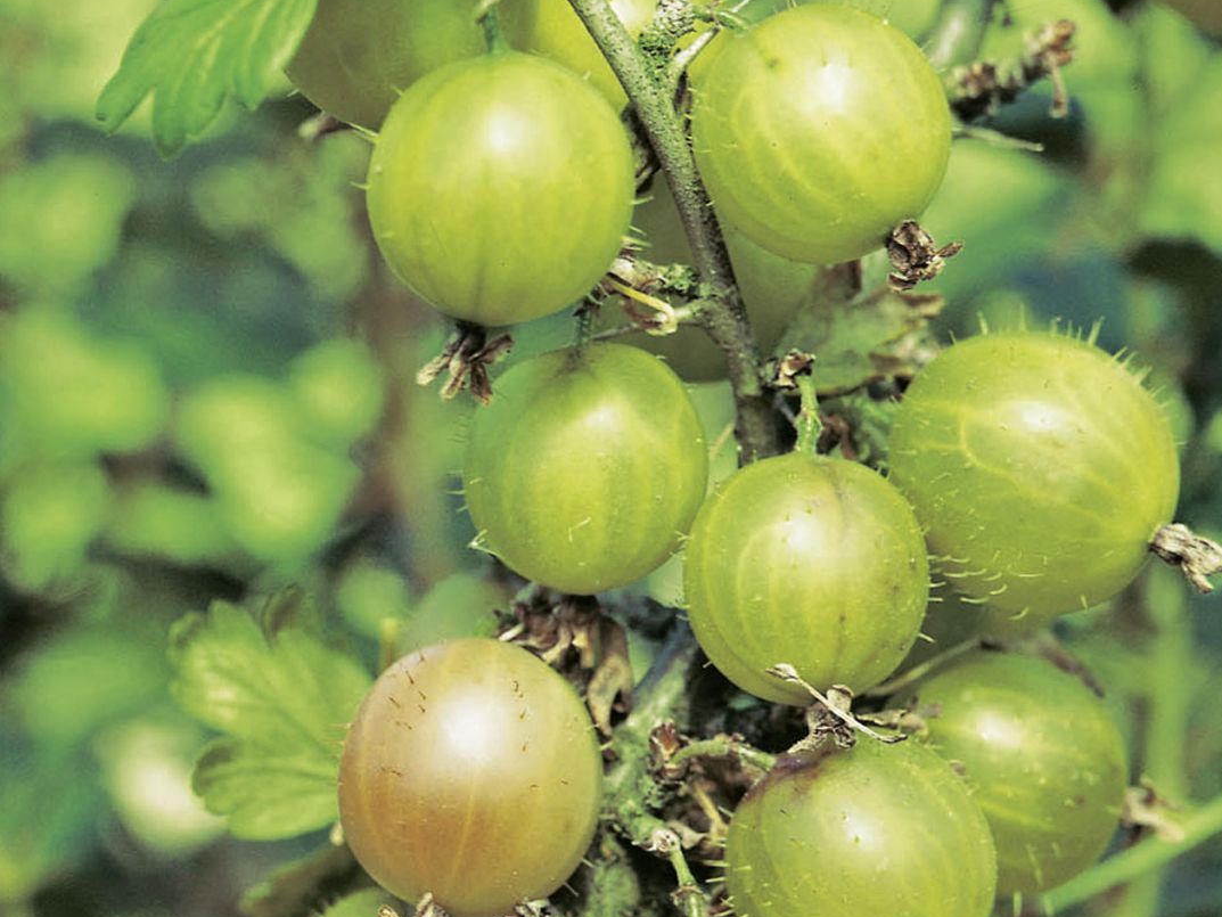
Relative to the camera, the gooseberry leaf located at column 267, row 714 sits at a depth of 22.0cm.
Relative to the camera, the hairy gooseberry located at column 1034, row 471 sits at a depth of 18.9cm.
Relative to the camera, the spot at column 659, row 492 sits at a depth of 18.5cm.
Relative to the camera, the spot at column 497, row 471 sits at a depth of 18.4cm.
